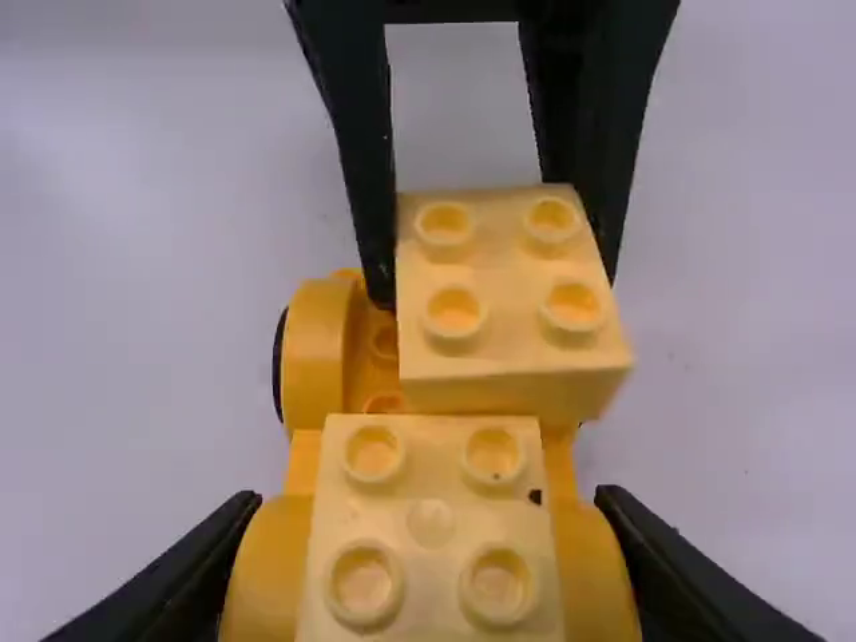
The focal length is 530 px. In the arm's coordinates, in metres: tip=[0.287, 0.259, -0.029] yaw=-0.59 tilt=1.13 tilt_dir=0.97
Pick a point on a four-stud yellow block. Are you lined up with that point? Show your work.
Four-stud yellow block: at (506, 288)
Where the gripper would land if it went straight down: (433, 519)
Error right in the image ≈ 0.010 m
Error up in the image ≈ 0.024 m
Image right, in the arm's axes = (cos(yaw), sin(yaw)) = (cos(-0.59), sin(-0.59)) = (0.831, -0.556)
Image up, in the arm's axes = (-sin(yaw), cos(yaw)) = (0.556, 0.831)
Move = error right × image right + error up × image up = 0.010 × (0.831, -0.556) + 0.024 × (0.556, 0.831) = (0.022, 0.014) m
Goal = tip + move = (0.287, 0.259) + (0.022, 0.014) = (0.309, 0.273) m
Distance to move = √(0.022² + 0.014²) = 0.026 m
Lined up (within 0.02 m)? 0.026 ≥ 0.02, so no
